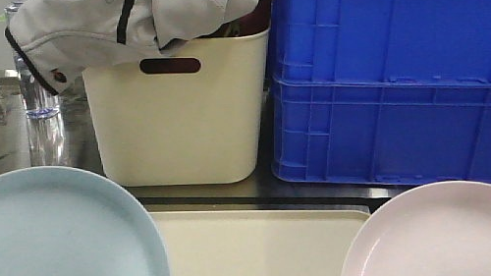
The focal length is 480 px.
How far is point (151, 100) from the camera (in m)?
0.630
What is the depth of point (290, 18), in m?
0.610
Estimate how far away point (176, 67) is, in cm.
62.1
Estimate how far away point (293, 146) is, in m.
0.690
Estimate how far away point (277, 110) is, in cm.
69.2
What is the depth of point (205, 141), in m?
0.664
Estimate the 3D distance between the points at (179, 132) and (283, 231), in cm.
19.0
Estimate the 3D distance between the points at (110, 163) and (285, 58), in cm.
28.7
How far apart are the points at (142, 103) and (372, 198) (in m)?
0.349
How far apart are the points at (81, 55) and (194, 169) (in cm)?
24.0
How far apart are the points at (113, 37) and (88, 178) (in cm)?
18.1
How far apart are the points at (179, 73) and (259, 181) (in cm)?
21.8
